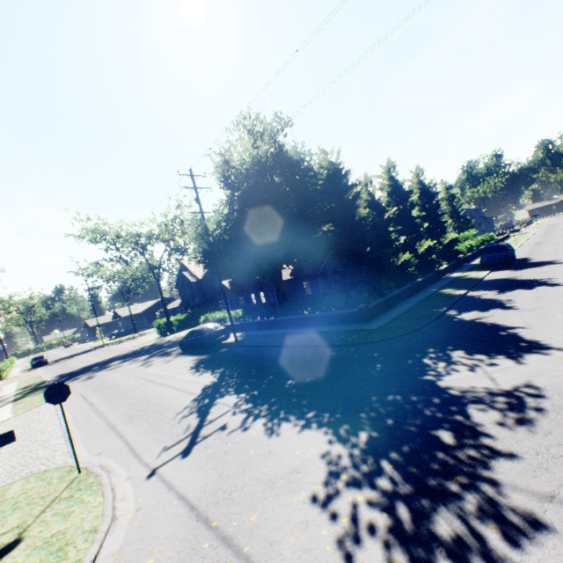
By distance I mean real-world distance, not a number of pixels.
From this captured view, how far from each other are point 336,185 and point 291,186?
12.7ft

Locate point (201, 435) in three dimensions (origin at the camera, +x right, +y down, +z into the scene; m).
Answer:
(-2.13, 4.11, 7.54)

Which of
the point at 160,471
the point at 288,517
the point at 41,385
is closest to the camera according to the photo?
the point at 288,517

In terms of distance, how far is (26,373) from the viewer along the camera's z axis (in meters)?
37.6

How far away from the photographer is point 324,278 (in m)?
29.1

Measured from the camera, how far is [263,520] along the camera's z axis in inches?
168

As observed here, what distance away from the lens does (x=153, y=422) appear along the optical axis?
921 cm

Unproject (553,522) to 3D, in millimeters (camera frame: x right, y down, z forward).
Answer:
(3094, 2744, 3199)

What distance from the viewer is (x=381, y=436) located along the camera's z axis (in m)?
5.48

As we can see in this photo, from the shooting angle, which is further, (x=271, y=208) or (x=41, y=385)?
(x=41, y=385)

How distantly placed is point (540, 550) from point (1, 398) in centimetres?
3154

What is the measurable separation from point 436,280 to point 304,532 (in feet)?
74.3

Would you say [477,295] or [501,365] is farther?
[477,295]

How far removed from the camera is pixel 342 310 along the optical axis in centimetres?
1600

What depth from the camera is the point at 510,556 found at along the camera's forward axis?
9.81 ft

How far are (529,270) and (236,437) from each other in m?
20.1

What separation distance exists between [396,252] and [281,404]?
627 inches

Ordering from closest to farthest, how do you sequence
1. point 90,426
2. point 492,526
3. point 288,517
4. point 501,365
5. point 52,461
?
1. point 492,526
2. point 288,517
3. point 501,365
4. point 52,461
5. point 90,426

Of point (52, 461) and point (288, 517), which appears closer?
point (288, 517)

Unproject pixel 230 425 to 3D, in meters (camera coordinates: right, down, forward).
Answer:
(-1.37, 3.90, 7.63)

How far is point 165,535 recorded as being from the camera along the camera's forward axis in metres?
4.48

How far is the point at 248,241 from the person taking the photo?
57.7 feet

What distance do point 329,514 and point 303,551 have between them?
614mm
